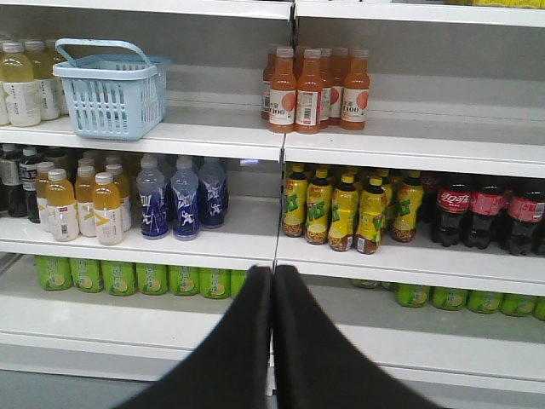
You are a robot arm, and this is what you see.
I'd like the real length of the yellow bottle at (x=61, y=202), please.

18.4 centimeters

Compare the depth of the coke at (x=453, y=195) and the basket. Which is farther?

the coke

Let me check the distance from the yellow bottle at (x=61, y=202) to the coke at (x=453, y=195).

99.1 centimeters

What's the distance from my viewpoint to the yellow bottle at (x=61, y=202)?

105.3 centimeters

